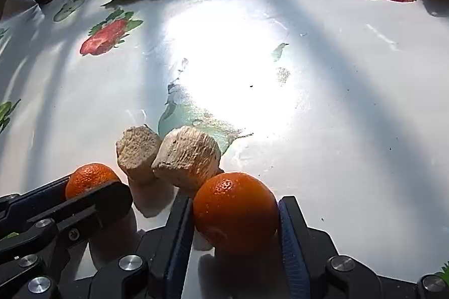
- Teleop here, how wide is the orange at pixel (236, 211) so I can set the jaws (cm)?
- That'd be about 3 centimetres.
